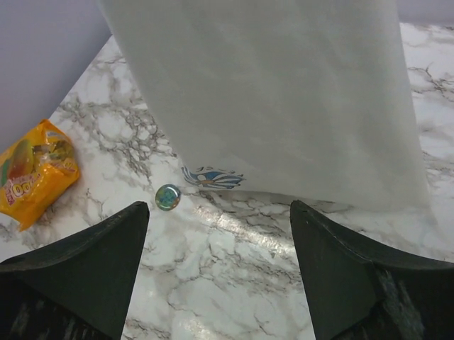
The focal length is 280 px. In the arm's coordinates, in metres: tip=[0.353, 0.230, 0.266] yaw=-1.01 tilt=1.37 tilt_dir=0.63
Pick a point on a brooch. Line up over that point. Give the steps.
Brooch: pixel (169, 197)
Where the gripper would land: (283, 271)
Gap right in the picture ≈ -0.169 m
Gap up in the picture ≈ 0.122 m
Picture right, in the arm's axes = (cos(yaw), sin(yaw)) = (cos(-1.01), sin(-1.01)) = (0.532, -0.847)
Picture up, in the arm's axes = (-sin(yaw), cos(yaw)) = (0.847, 0.532)
Move = gap right * picture right + gap up * picture up = -0.169 * (0.532, -0.847) + 0.122 * (0.847, 0.532) = (0.013, 0.208) m
Goal = tip + move = (0.353, 0.230) + (0.013, 0.208) = (0.366, 0.438) m
Distance to move = sqrt(0.013^2 + 0.208^2) = 0.208 m
Lined up before the move (within 0.02 m)? 0.208 >= 0.02, so no
